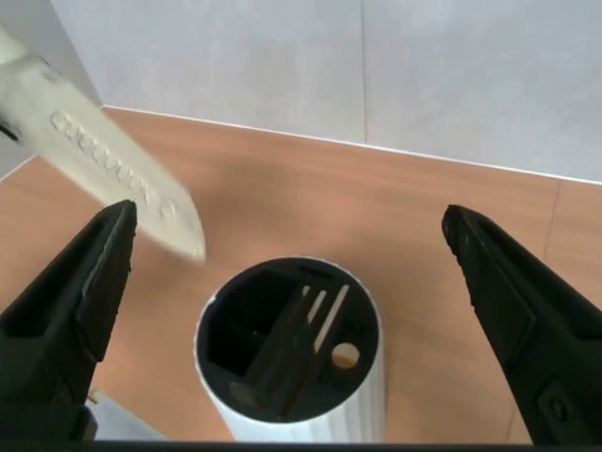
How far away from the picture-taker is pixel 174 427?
0.459 meters

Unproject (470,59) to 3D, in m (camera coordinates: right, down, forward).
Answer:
(0.229, -0.226, 0.576)

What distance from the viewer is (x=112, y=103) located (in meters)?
1.064

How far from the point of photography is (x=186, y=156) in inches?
34.53

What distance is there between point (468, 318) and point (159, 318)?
1.352ft

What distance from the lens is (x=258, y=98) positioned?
0.806 meters

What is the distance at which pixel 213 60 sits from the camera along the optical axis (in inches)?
31.28

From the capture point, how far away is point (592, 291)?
0.509 meters

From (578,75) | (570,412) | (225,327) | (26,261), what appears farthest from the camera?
(26,261)

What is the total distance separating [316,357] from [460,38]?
1.537 ft

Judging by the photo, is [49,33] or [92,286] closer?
[92,286]

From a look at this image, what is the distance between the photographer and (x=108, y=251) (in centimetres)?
10.0

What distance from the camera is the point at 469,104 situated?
0.621 meters

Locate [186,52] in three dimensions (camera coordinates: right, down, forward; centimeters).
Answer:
(-23.5, -35.5, 81.3)

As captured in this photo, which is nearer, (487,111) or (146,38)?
(487,111)

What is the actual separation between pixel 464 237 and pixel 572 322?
0.037 m

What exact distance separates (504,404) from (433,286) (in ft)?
0.518

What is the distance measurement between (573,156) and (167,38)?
0.744 meters

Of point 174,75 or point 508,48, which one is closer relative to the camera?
point 508,48

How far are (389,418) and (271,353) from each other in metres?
0.190

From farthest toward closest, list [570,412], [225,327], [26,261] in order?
[26,261]
[225,327]
[570,412]

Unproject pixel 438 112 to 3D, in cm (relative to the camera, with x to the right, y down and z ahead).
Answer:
(21.0, -17.5, 65.1)

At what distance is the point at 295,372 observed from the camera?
0.320 meters
